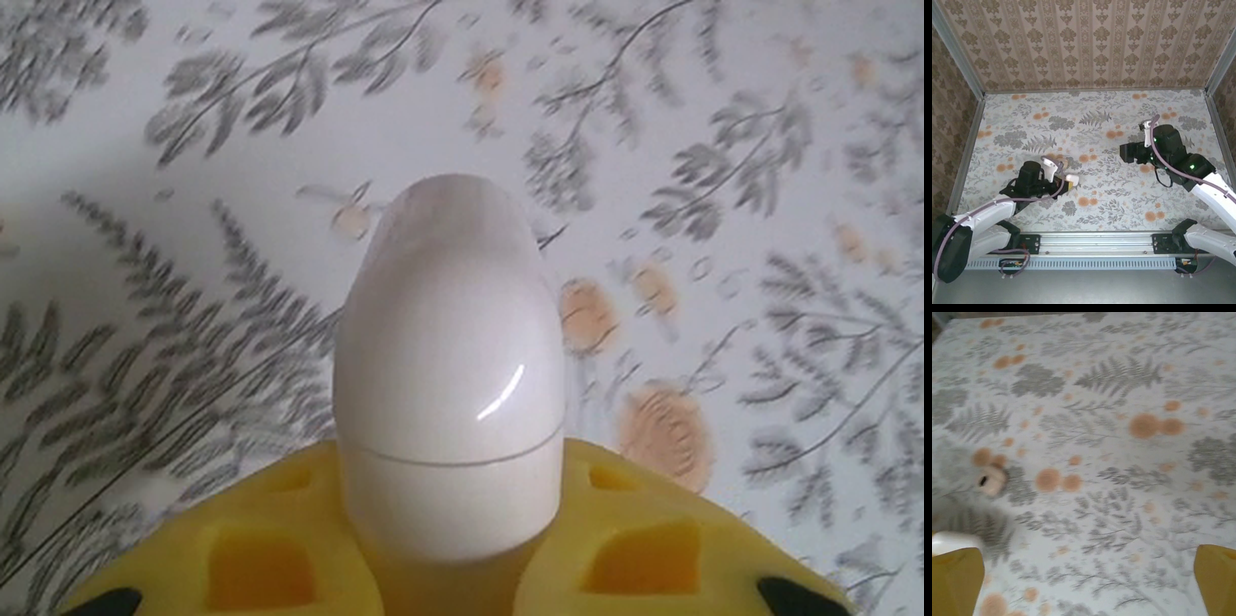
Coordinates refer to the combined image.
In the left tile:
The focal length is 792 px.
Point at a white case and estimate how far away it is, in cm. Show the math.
Position in the image: (448, 365)
Endpoints: (333, 370), (566, 370)
Size in the image = 566 - 333 = 233 px
Actual size ≈ 2.1 cm
Depth = focal length * actual size / size in the image = 792 * 2.1 / 233 = 7.1 cm
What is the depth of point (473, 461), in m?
0.064
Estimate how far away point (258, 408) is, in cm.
15.3
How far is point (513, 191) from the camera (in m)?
0.205
